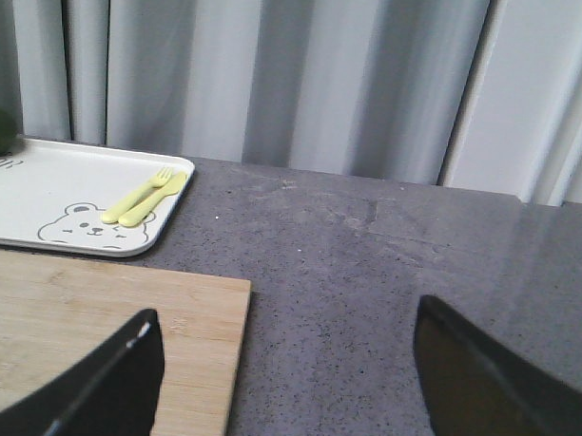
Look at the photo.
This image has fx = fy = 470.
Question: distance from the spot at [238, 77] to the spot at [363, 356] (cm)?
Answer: 47.7cm

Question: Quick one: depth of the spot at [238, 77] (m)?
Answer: 0.713m

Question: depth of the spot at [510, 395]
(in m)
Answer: 0.074m

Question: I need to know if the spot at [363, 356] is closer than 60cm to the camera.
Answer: yep

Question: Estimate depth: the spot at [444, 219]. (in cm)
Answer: 65.9cm

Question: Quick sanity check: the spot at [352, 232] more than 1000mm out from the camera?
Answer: nope

